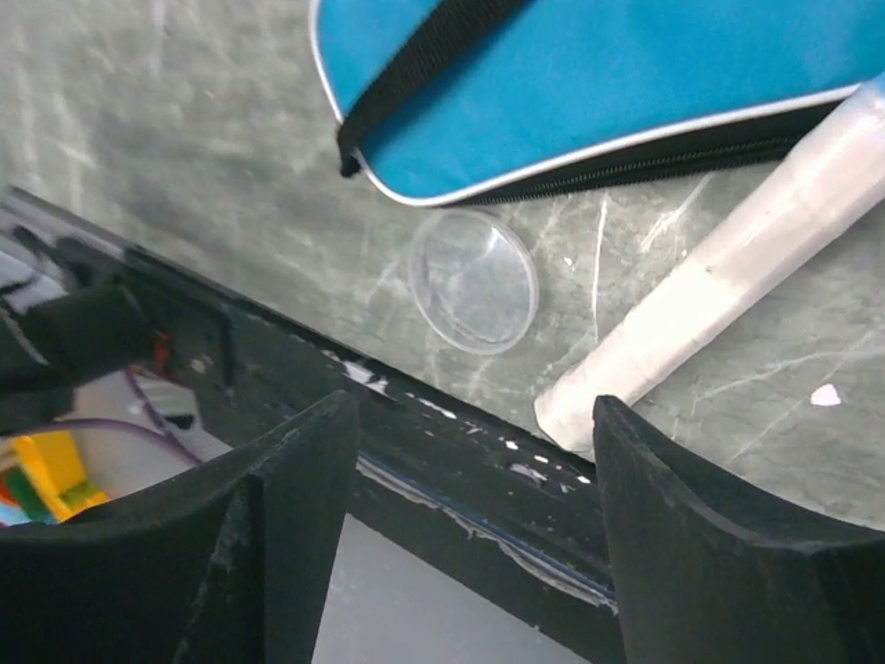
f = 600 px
**Can you confirm the black strap lies to the right of the end effector?**
Nope.

**If I'm looking through this camera, how far away is the black strap? No need to be exact. Reply in plain English.**
Close to 21 centimetres.

**tool tip to the blue bag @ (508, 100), distance please
No need to be exact. Reply in plain English.**
Close to 12 centimetres.

